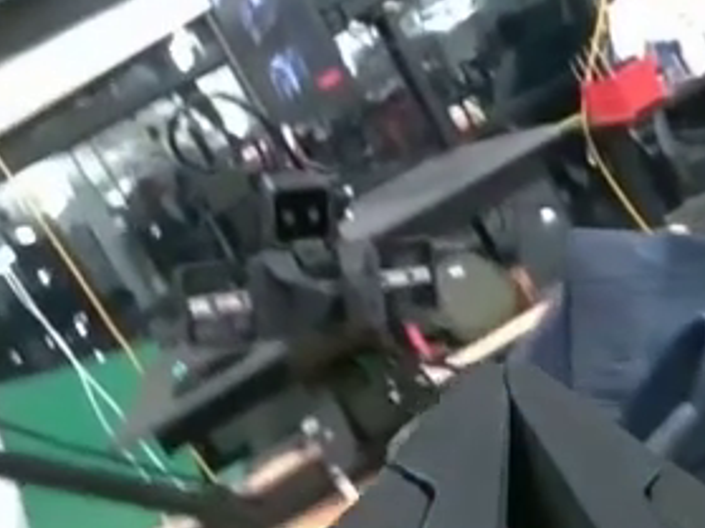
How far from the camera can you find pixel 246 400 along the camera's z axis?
1.219 meters

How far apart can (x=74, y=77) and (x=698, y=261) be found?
3.652 meters

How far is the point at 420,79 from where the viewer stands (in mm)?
1673

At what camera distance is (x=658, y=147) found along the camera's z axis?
9.901ft

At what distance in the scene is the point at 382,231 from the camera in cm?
121.5

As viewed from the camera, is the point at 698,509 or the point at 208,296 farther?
the point at 208,296

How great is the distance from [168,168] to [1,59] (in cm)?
81.9

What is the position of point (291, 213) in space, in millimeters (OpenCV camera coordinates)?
(-43, -37, 614)

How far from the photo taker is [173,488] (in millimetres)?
749

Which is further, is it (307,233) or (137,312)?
(137,312)

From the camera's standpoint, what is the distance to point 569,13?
148.23 inches

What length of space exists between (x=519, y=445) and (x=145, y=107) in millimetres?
3904

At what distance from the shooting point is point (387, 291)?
0.617 m

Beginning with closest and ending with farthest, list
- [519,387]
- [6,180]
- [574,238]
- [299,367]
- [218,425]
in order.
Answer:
[519,387] → [574,238] → [299,367] → [218,425] → [6,180]

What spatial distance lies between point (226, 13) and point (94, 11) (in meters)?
2.371

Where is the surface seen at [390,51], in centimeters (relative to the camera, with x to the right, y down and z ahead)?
(8.0, -42.5, 164.3)

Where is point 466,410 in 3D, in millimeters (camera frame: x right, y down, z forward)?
(13, 16, 88)

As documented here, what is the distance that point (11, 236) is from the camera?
12.624 ft

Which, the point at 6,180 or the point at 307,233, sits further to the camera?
the point at 6,180

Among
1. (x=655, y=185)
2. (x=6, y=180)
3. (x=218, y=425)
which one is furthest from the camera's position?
(x=6, y=180)

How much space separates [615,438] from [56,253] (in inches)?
158.77

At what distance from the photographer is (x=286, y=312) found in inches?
22.51

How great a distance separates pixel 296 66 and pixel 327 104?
0.092m
